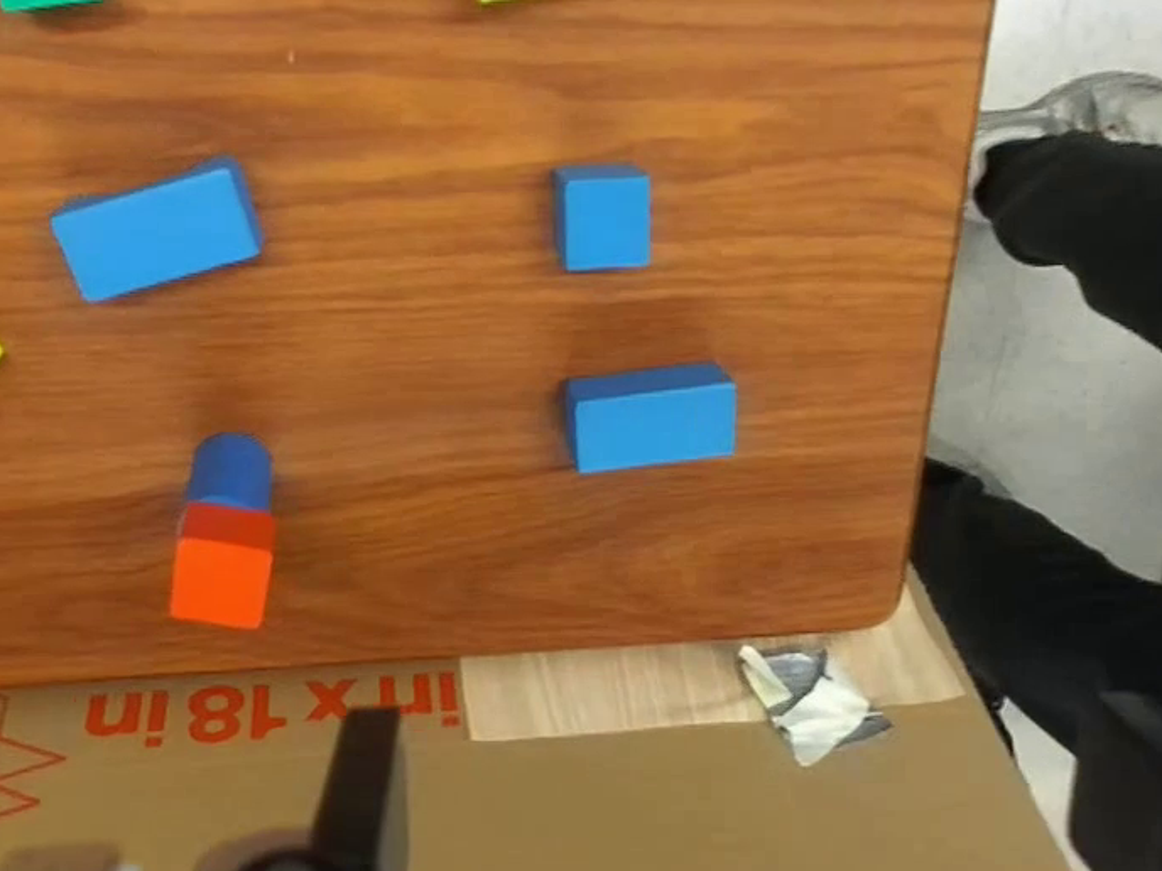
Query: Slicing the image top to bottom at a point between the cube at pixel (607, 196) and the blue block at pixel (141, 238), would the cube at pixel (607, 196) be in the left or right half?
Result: Right
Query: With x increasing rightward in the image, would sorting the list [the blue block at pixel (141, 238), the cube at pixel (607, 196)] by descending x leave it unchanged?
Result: No
